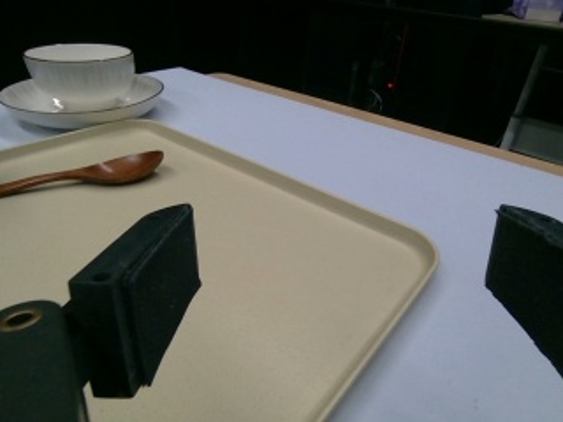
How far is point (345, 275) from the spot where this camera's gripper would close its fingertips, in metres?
0.159

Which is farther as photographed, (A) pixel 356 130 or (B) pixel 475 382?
(A) pixel 356 130

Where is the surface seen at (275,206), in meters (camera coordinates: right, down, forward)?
(-0.005, -0.004, 0.329)

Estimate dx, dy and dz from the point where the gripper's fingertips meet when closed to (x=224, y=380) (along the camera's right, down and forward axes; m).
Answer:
(-0.046, 0.080, 0.086)

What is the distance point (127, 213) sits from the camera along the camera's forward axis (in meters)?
0.314

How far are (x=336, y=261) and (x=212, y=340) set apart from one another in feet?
0.343

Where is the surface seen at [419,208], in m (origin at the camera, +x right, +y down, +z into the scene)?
(0.128, -0.002, 0.345)

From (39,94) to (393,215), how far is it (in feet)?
1.465

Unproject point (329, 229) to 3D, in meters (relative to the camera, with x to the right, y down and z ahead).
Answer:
(0.039, 0.015, 0.305)

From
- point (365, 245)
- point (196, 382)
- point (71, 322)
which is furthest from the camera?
point (365, 245)

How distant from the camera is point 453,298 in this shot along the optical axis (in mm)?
250

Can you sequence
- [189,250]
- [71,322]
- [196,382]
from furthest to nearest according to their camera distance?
[196,382] > [189,250] > [71,322]

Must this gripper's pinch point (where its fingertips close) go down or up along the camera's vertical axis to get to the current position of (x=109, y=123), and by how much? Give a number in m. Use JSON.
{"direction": "up", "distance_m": 0.103}

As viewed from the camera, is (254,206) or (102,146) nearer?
(254,206)

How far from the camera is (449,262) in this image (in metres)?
0.280

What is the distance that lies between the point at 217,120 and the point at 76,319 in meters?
0.459

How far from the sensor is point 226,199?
33.7 centimetres

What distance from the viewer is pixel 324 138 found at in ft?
1.547

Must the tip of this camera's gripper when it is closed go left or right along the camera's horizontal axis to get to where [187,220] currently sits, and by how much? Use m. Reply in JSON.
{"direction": "left", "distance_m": 0.039}

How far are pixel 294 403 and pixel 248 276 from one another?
3.62 inches

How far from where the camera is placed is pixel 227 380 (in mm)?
198

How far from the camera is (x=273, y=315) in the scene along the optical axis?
0.233m

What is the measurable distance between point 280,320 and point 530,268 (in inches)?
6.53

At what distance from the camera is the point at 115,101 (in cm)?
49.4

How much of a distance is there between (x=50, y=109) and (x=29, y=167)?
0.450ft

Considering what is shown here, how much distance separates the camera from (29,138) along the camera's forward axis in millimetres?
433

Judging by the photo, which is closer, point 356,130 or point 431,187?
point 431,187
